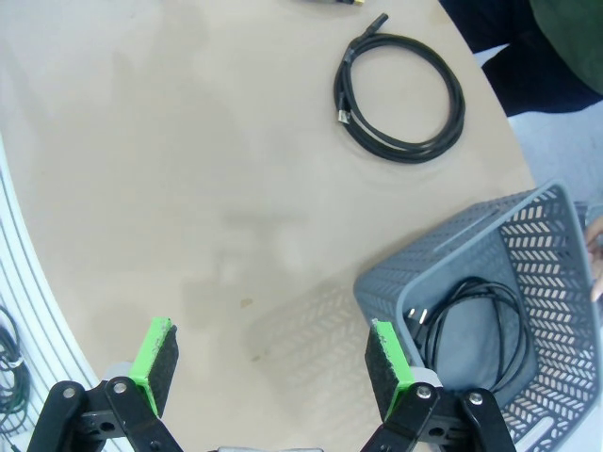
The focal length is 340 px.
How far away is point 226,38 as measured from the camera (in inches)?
12.96

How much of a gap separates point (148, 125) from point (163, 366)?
0.933 ft

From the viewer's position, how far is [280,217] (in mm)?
337

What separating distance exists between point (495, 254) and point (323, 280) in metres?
0.22

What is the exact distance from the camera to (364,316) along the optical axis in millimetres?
348

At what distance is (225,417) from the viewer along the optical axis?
32.3cm

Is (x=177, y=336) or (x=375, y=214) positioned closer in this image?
(x=177, y=336)

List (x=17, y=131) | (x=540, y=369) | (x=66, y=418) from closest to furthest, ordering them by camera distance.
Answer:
(x=66, y=418) < (x=17, y=131) < (x=540, y=369)

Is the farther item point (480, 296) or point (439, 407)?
point (480, 296)

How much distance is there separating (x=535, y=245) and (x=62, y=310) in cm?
52.7

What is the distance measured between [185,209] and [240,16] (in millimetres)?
229

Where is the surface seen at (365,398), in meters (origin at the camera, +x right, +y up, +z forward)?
(0.071, -0.185, 0.349)

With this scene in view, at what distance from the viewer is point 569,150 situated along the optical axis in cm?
147.9

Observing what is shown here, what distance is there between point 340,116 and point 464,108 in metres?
0.16

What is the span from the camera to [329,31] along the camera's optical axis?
349 millimetres

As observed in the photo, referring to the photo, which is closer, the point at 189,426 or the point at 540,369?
the point at 189,426

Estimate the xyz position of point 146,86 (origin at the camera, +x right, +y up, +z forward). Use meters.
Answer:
(-0.165, 0.157, 0.314)

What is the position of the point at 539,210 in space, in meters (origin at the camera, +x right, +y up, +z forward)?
(0.253, 0.025, 0.302)

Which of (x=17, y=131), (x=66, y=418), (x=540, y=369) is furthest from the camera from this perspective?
(x=540, y=369)

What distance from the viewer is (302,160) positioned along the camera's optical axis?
13.45 inches

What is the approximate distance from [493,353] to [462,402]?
373mm

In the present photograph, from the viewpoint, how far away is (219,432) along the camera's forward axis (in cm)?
32.1

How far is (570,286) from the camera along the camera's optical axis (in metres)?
0.29
